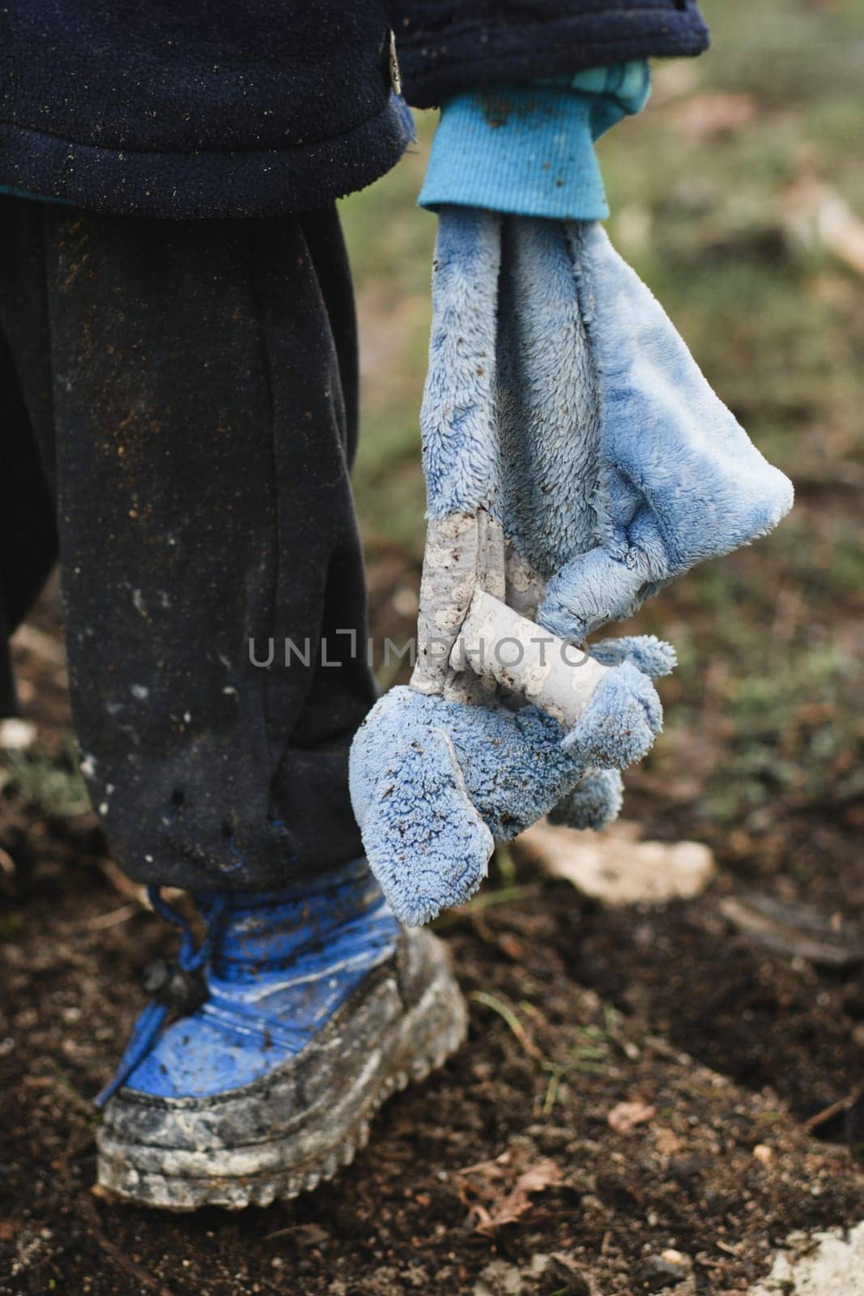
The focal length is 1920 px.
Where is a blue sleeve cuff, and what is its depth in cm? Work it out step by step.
Pixel: (533, 144)
Edge pixels: (421, 193), (647, 97)
Span in pixels = √((647 − 421)² + (193 − 97)²) = 246 px
True span ≈ 8.9 cm
Depth = focal length × true span ÷ span in pixels = 1920 × 8.9 ÷ 246 = 69.5 cm
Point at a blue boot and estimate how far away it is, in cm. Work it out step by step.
Pixel: (274, 1045)
Edge pixels: (116, 1192), (403, 928)
Span in pixels = √((403 − 116)² + (1192 − 928)²) = 390 px
True span ≈ 16.6 cm
Depth = focal length × true span ÷ span in pixels = 1920 × 16.6 ÷ 390 = 81.7 cm
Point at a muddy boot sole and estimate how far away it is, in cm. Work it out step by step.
Pixel: (289, 1099)
Edge pixels: (123, 1198), (462, 998)
Span in pixels = √((462 − 123)² + (1198 − 998)²) = 394 px
True span ≈ 16.4 cm
Depth = focal length × true span ÷ span in pixels = 1920 × 16.4 ÷ 394 = 79.9 cm
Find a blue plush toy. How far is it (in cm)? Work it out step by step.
Pixel: (543, 550)
Edge pixels: (466, 897), (600, 228)
Span in pixels = √((600 − 466)² + (897 − 228)²) = 682 px
True span ≈ 25.1 cm
Depth = focal length × true span ÷ span in pixels = 1920 × 25.1 ÷ 682 = 70.7 cm
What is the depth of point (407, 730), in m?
0.697
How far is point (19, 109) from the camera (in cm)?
69.2
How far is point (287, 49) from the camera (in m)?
0.684
